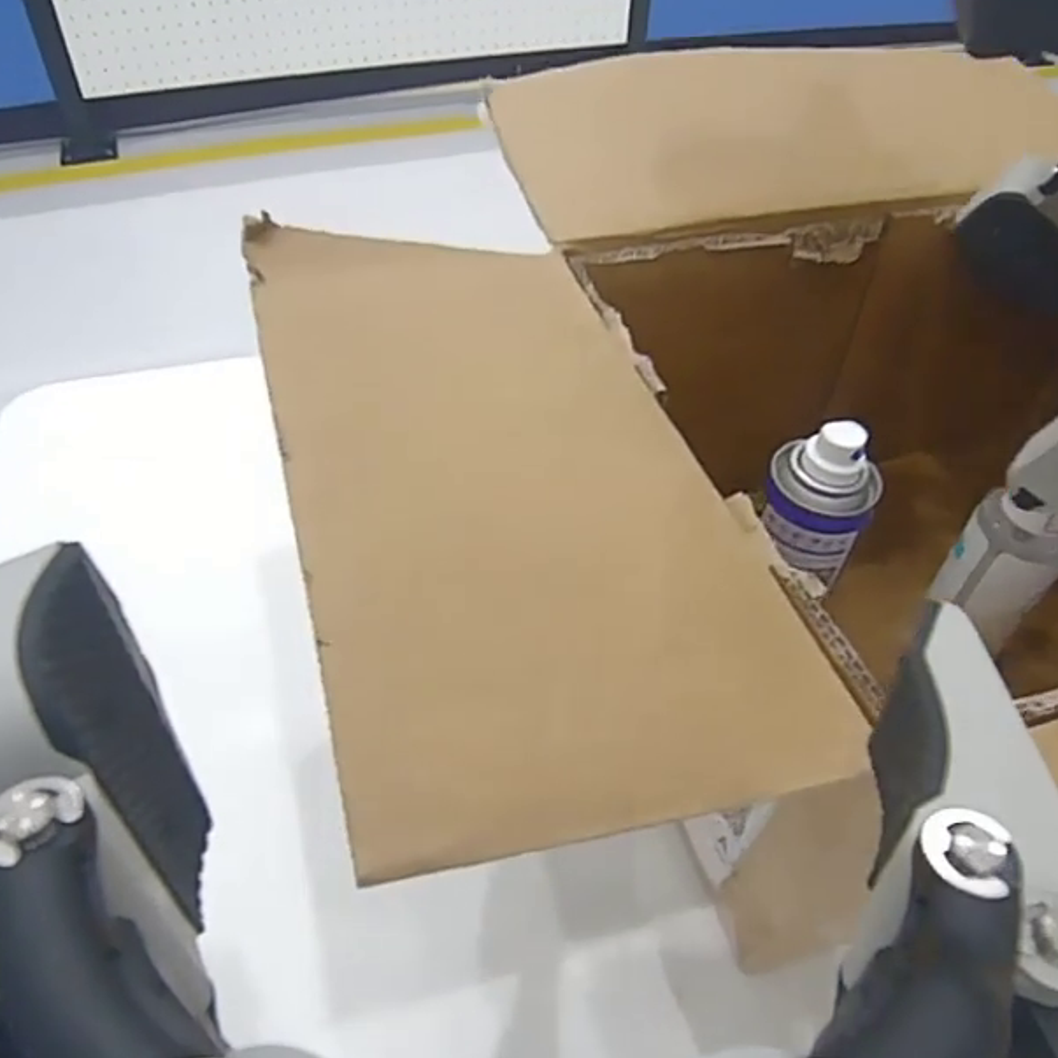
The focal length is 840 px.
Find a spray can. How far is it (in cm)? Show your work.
Pixel: (823, 490)
Edges: (771, 465), (868, 517)
Span in pixels = √((868 − 771)² + (517 − 465)²) = 110 px
True span ≈ 4.1 cm
Distance = focal length × true span ÷ span in pixels = 840 × 4.1 ÷ 110 = 31.3 cm
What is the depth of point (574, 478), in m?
0.23
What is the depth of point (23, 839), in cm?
7.4
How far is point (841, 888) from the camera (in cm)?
26.3
